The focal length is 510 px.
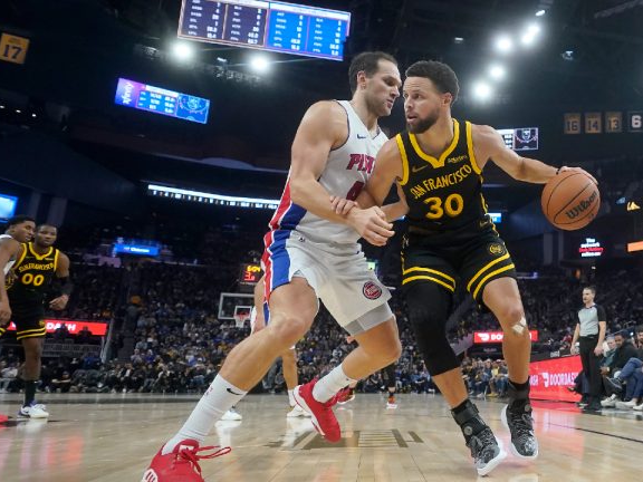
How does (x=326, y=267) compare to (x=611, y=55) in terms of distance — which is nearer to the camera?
(x=326, y=267)

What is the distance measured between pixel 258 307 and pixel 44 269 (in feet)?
7.66

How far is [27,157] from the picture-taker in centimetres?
2283

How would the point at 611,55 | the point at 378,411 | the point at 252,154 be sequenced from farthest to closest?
the point at 252,154, the point at 611,55, the point at 378,411

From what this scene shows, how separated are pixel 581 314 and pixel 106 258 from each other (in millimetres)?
23574

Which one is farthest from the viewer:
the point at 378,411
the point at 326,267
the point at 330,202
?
the point at 378,411

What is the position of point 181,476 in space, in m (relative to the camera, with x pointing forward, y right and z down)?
(1.96, -0.53, 0.90)

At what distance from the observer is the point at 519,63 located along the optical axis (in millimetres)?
23118

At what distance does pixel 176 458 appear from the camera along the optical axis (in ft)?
6.62

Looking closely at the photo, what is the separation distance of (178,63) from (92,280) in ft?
37.4

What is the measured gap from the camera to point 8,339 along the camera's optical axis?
1613cm

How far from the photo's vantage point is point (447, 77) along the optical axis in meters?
2.95

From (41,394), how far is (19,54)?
1588 cm

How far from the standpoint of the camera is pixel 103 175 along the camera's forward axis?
26.6 m

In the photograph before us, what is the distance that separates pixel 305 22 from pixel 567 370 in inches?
549

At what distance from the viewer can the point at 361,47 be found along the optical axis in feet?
66.1

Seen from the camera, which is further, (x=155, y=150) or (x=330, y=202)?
(x=155, y=150)

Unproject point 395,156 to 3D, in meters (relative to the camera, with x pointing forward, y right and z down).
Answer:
(2.92, 0.43, -0.49)

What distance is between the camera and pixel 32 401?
223 inches

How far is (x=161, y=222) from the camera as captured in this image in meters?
30.5

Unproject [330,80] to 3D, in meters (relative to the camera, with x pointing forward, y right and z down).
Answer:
(26.21, 0.51, -8.28)

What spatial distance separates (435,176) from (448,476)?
158 centimetres
